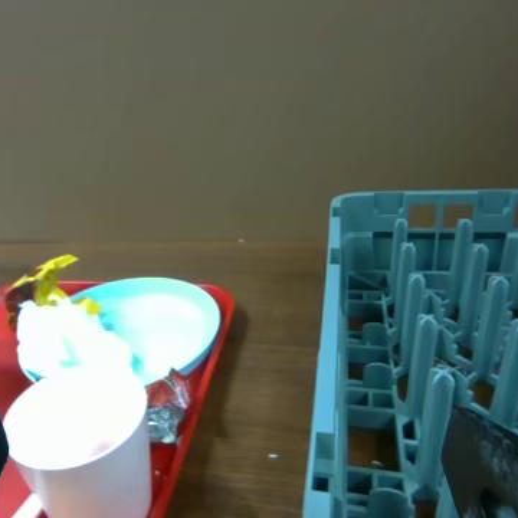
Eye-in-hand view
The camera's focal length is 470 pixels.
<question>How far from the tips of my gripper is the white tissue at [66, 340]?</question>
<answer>approx. 32.6 cm</answer>
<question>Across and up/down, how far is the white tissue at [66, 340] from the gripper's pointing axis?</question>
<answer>left by 13.1 cm, down by 15.5 cm</answer>
